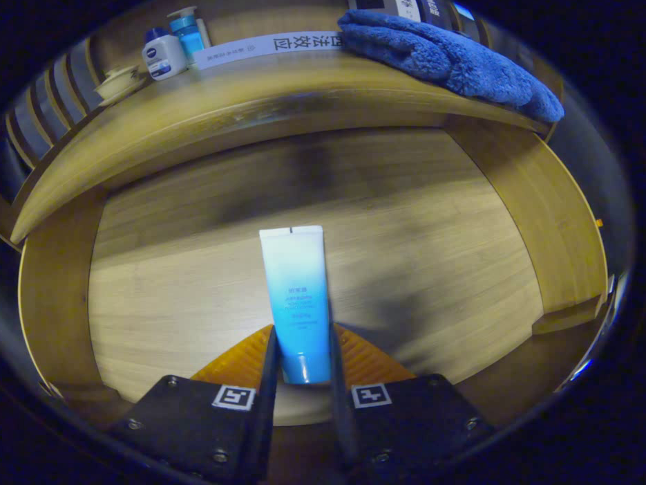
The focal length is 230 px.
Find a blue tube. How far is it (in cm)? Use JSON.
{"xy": [295, 291], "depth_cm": 13.0}
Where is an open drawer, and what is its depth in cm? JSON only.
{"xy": [411, 215], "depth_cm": 17.7}
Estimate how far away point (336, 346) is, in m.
0.111
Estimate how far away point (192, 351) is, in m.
0.144
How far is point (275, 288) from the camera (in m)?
0.130
